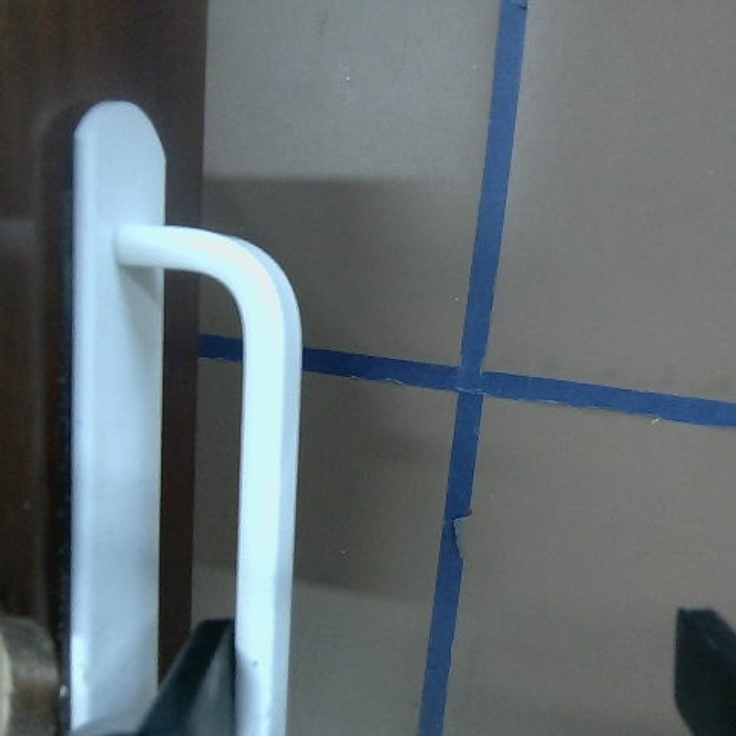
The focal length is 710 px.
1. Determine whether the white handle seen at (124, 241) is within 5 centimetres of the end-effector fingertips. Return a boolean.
False
